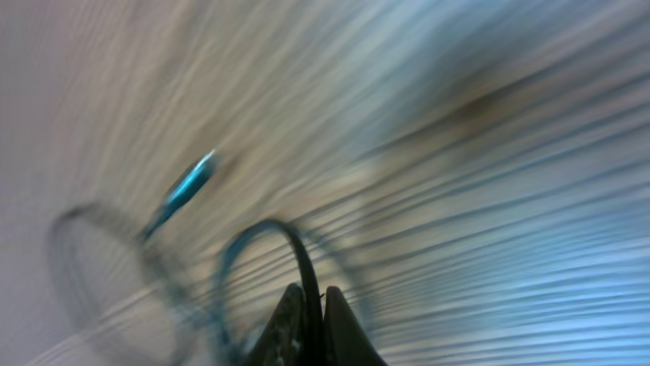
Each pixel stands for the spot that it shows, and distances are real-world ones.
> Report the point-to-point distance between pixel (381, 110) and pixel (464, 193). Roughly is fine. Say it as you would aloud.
forty-three millimetres
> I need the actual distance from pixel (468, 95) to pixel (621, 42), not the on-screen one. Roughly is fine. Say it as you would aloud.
thirty-nine millimetres
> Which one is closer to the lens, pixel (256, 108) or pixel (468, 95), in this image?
pixel (468, 95)
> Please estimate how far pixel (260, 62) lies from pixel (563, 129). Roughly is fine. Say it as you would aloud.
one hundred twelve millimetres
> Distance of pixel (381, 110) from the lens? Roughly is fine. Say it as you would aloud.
one hundred twenty-two millimetres
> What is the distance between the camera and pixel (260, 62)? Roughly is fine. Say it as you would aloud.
one hundred thirty-eight millimetres
